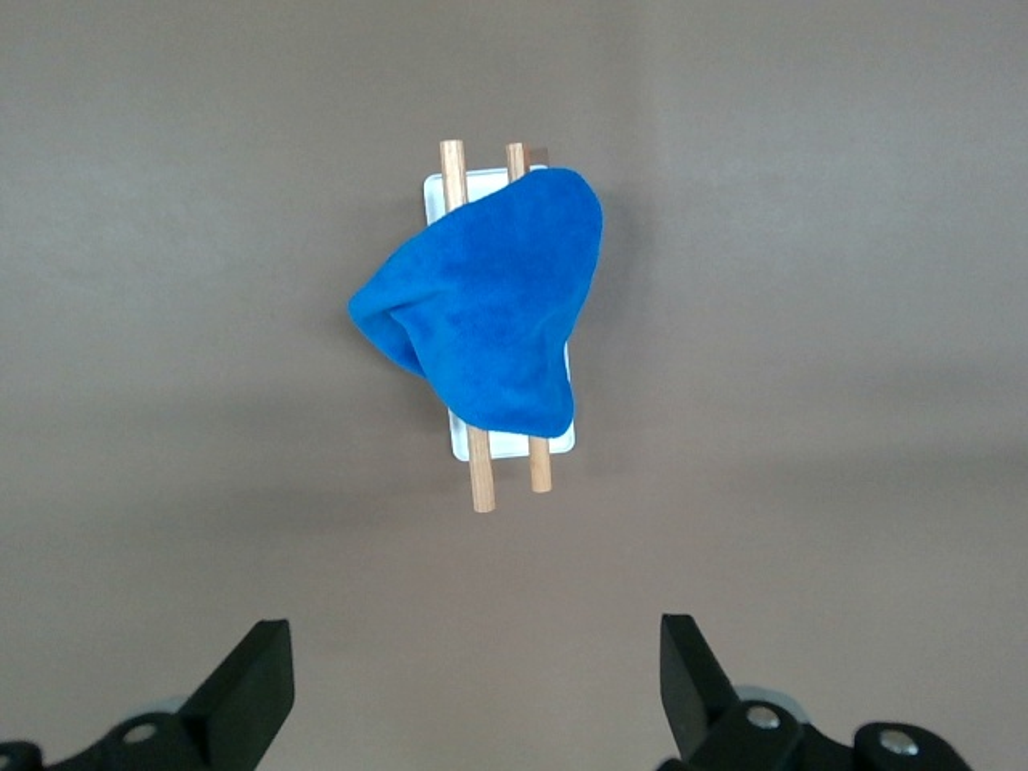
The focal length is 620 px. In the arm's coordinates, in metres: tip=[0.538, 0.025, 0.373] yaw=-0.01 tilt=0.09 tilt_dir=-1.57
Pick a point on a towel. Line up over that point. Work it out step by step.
Towel: pixel (473, 305)
Going straight down, the gripper lands at: (502, 419)
Gap right in the picture ≈ -0.016 m
Gap up in the picture ≈ 0.075 m
Picture right, in the arm's axes = (cos(yaw), sin(yaw)) = (cos(-0.01), sin(-0.01)) = (1.000, -0.010)
Picture up, in the arm's axes = (-sin(yaw), cos(yaw)) = (0.010, 1.000)
Move = gap right × picture right + gap up × picture up = -0.016 × (1.000, -0.010) + 0.075 × (0.010, 1.000) = (-0.015, 0.075) m
New position = tip + move = (0.538, 0.025) + (-0.015, 0.075) = (0.523, 0.100) m
Distance to move = √((-0.015)² + 0.075²) = 0.076 m
Lined up to begin with (within 0.02 m)? 0.076 ≥ 0.02, so no
